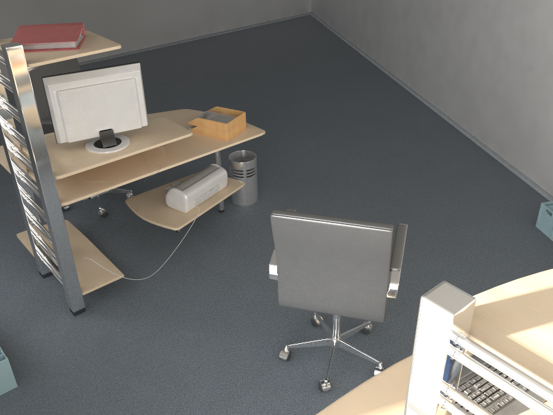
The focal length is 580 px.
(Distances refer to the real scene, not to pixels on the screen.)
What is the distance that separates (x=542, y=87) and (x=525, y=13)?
591 mm

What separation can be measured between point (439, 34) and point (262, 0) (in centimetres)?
406

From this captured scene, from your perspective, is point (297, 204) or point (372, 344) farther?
point (297, 204)

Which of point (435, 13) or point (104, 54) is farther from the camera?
point (104, 54)

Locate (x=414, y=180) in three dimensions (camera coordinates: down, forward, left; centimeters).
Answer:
(-22, 471, -112)

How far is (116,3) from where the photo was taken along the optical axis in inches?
295

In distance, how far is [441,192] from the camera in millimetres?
4525

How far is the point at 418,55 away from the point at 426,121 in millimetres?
901

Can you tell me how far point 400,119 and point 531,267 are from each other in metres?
2.48

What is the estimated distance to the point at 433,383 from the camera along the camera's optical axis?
1134 mm

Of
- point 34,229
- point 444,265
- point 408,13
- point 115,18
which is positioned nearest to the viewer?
point 34,229

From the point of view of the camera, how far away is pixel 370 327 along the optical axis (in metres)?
3.19

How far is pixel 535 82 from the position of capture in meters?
4.41

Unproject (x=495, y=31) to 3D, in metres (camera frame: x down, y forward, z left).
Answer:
(-1.47, 4.81, -1.83)

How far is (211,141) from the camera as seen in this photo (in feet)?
12.0

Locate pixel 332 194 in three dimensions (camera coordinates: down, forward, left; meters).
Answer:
(-0.10, 4.52, -0.44)

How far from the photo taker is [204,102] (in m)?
6.29

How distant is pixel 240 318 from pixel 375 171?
6.79 ft

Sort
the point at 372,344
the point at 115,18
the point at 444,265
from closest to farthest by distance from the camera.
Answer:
1. the point at 372,344
2. the point at 444,265
3. the point at 115,18

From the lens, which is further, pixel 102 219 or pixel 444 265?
pixel 102 219

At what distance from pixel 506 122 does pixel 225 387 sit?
131 inches

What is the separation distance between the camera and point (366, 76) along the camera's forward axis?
6938 millimetres

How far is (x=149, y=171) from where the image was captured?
332 cm
